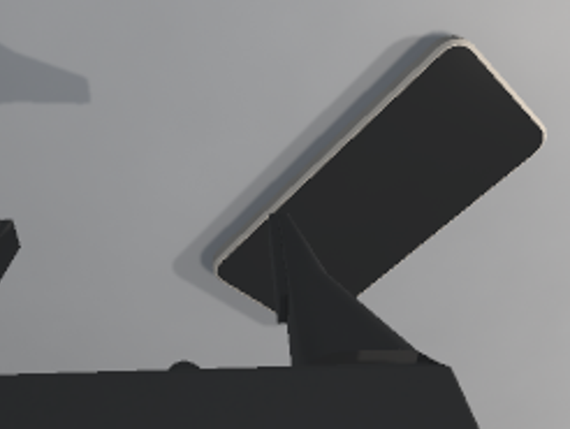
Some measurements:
(1) What's the as-the-crow-flies distance from the phone at <395, 172> to the spot at <323, 226>?
Solution: 3.8 cm
(2) What's the as-the-crow-flies distance from the spot at <24, 24> to the spot at <56, 328>?
Solution: 14.7 cm
(3) What's the as-the-crow-flies distance from the spot at <158, 202> to the spot at <487, 175>?
Solution: 14.0 cm
(4) What's the as-the-crow-flies distance from the spot at <483, 295> to the spot at <174, 24>?
Solution: 20.6 cm
